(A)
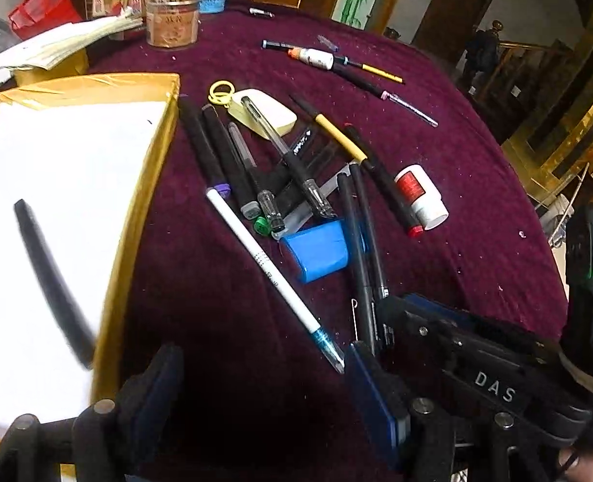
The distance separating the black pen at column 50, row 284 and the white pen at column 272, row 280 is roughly 14.0 centimetres.
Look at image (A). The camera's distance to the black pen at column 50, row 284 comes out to 13.1 centimetres.
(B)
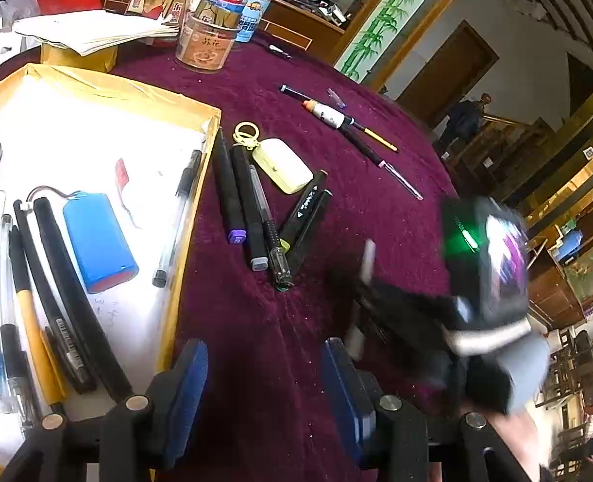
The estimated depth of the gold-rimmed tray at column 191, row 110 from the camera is 25.8 centimetres.
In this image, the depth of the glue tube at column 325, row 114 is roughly 45.7 centimetres.
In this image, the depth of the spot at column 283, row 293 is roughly 22.9 centimetres.
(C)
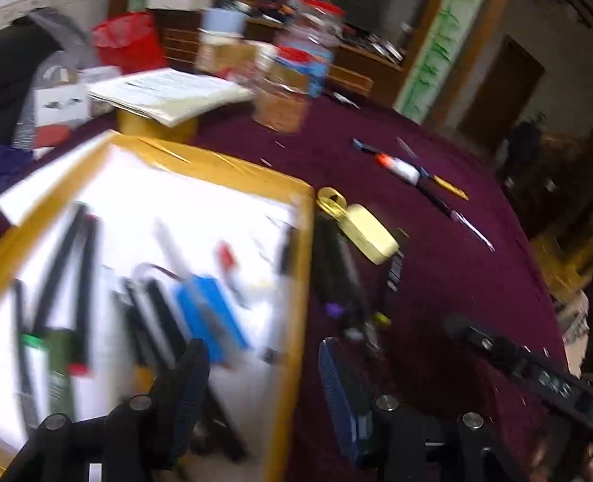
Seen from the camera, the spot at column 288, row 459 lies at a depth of 16.1 centimetres.
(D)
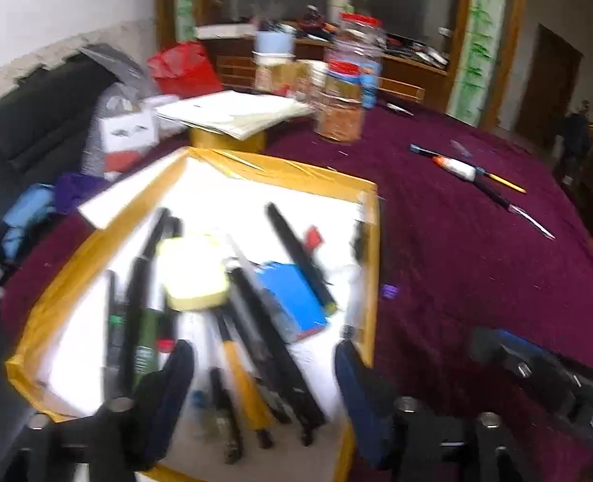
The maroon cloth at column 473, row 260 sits 31.6 centimetres from the camera.
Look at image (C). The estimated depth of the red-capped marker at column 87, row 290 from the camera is 18.2 centimetres.
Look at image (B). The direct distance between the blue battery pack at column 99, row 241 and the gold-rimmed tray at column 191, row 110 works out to 16.7 centimetres.
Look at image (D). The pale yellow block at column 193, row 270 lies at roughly 21.4 centimetres from the camera.
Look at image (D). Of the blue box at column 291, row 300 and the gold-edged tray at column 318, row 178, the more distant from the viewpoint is the gold-edged tray.
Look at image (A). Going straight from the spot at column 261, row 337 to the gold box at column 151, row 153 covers 13.9 centimetres.
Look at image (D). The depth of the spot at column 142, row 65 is 103.3 centimetres.
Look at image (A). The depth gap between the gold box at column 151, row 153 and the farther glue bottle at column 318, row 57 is 21.7 centimetres.
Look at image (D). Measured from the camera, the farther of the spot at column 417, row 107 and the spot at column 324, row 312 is the spot at column 417, row 107.
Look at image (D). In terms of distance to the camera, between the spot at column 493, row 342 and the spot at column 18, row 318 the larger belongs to the spot at column 18, row 318.
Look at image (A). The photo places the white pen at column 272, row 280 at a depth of 18.7 centimetres.
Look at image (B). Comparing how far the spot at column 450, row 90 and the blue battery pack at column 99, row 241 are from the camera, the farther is the spot at column 450, row 90.
